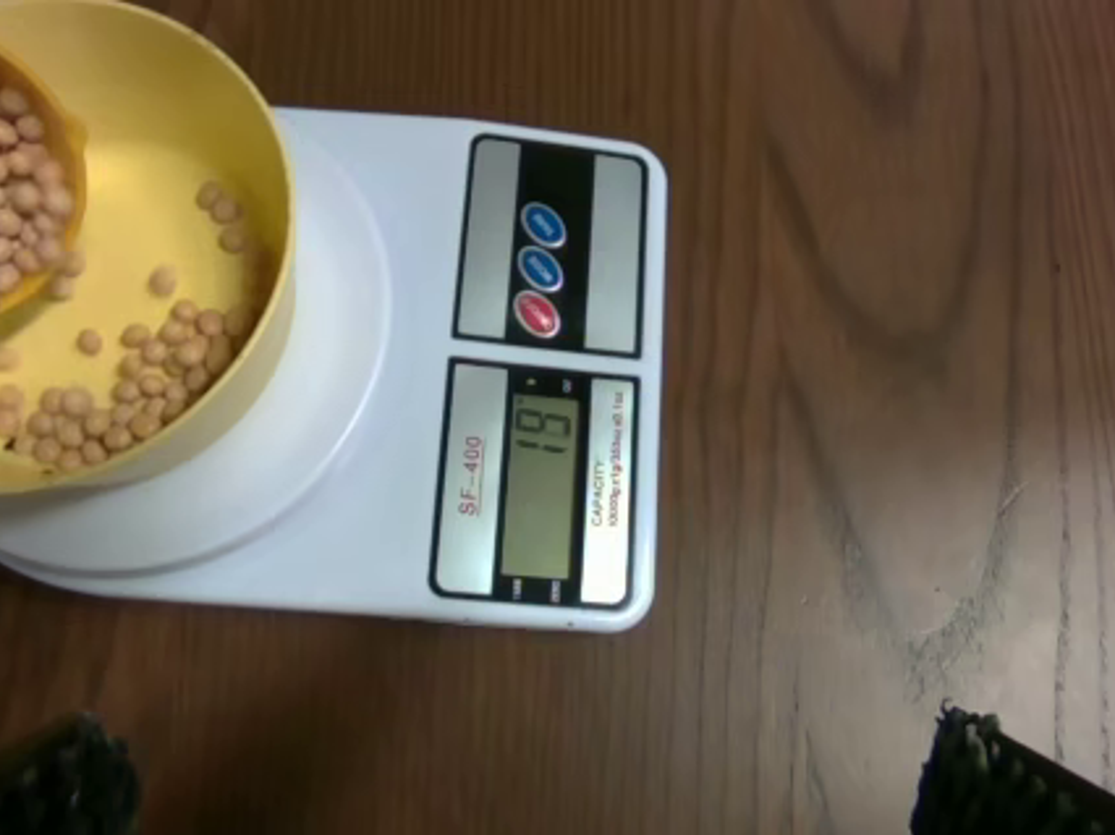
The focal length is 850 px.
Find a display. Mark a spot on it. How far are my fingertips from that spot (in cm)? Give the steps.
Where the fingertips would meet: pixel (523, 772), depth ≈ 9.5 cm
Display: pixel (540, 414), depth ≈ 24.4 cm
Forward = object depth − fingertip depth = 24.4 − 9.5 = 14.9 cm
Right of the fingertips ≈ 0.3 cm
Down from the fingertips ≈ -5.0 cm
Straight-line distance = √(forward² + right² + down²) = √(14.9² + 0.3² + (-5.0)²) = 15.7 cm
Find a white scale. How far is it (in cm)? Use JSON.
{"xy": [425, 485], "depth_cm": 23.6}
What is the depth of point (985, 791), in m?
0.087
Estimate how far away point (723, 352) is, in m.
0.268
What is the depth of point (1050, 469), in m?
0.259
